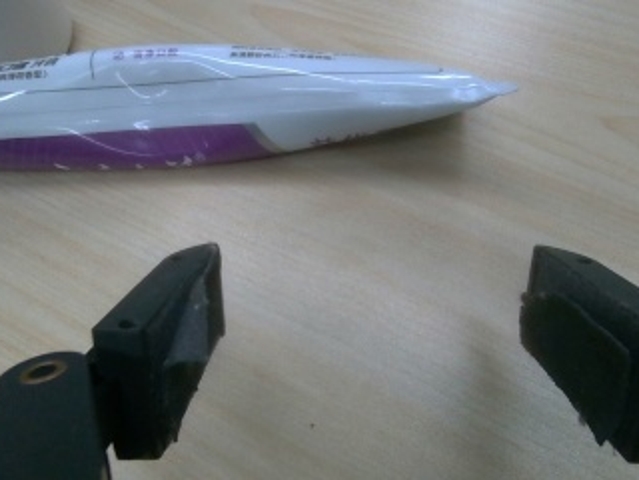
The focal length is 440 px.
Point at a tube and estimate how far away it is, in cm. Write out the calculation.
Location: (180, 107)
Opposite edges: (208, 45), (214, 163)
Size in pixels = √((214 − 208)² + (163 − 45)²) = 118 px
Real size ≈ 3.6 cm
Distance = focal length × real size ÷ size in pixels = 440 × 3.6 ÷ 118 = 13.4 cm
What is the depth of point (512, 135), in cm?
15.1
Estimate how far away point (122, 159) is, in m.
0.141
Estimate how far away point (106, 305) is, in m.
0.130
